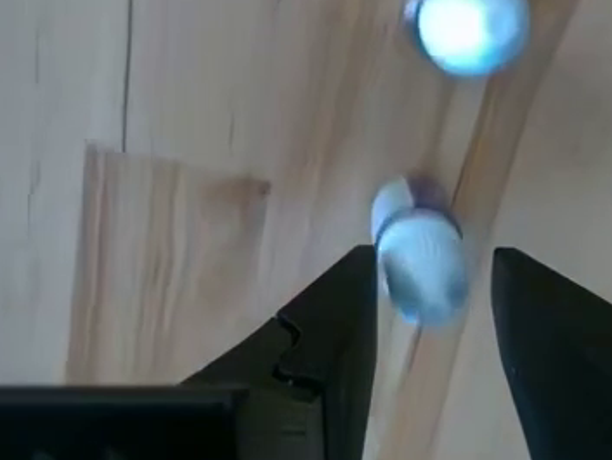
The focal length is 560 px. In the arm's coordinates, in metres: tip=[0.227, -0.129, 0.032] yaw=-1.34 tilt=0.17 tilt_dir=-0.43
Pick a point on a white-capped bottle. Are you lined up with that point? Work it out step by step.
White-capped bottle: pixel (420, 259)
Where the gripper would land: (444, 277)
Gap right in the image ~ -0.005 m
Gap up in the image ~ 0.003 m
Image right, in the arm's axes = (cos(yaw), sin(yaw)) = (cos(-1.34), sin(-1.34)) = (0.229, -0.973)
Image up, in the arm's axes = (-sin(yaw), cos(yaw)) = (0.973, 0.229)
Move = gap right * image right + gap up * image up = -0.005 * (0.229, -0.973) + 0.003 * (0.973, 0.229) = (0.002, 0.006) m
Goal = tip + move = (0.227, -0.129) + (0.002, 0.006) = (0.229, -0.123) m
Distance to move = sqrt(0.002**2 + 0.006**2) = 0.006 m
Lined up (within 0.02 m)? 0.006 < 0.02, so yes
